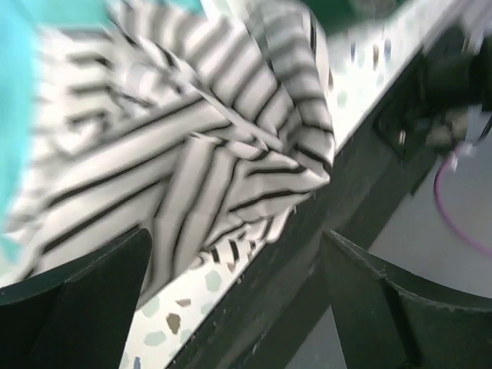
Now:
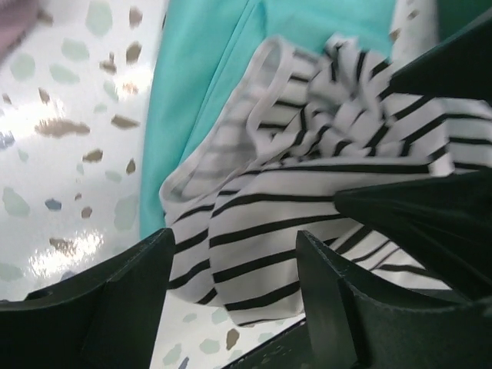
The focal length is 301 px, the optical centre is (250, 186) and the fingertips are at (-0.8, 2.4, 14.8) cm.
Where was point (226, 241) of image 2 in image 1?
[54, 246]
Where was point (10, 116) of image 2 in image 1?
out of view
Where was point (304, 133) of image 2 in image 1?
[111, 113]
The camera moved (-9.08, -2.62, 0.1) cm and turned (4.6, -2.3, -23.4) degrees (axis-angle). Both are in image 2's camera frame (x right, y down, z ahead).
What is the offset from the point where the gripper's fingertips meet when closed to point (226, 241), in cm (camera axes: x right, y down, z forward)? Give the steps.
Same point in image 1: (54, 246)
Lens distortion: small
Without the rotation = (54, 246) rotated by (-4.6, 2.3, 23.4) degrees = (57, 189)
Shift in x = 57 − 226 = -169 px
Pixels from centre = 57 − 250 = -193 px
Depth = (focal length × move right − pixels from centre × move ahead) / shift = (301 × (-9.08) − (-193) × 0.1) / (-169) = (-2733.08 − (-19.3)) / (-169) = -2713.78 / (-169) = 16.1 cm
Right of the camera = (x − centre x) × depth / focal length = (226 − 250) × 16.1 / 301 = -1.3 cm
Down from the camera = (y − centre y) × depth / focal length = (241 − 186) × 16.1 / 301 = 2.9 cm
Offset = (right, down, depth) − fingertips = (-1.3, 2.9, 16.1) − (-0.8, 2.4, 14.8) = (-0.5, 0.5, 1.3) cm
If I closed now, would that point be between the fingertips? maybe
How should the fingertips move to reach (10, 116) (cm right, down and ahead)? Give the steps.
Same point in image 1: out of view, so can't triangulate
Depth ≈ 18.6 cm
Right of the camera ≈ -15.1 cm
Down from the camera ≈ -4.4 cm
Offset = (right, down, depth) − fingertips = (-15.1, -4.4, 18.6) − (-0.8, 2.4, 14.8) = (-14.3, -6.8, 3.8) cm
If I closed now, would that point be between the fingertips? no
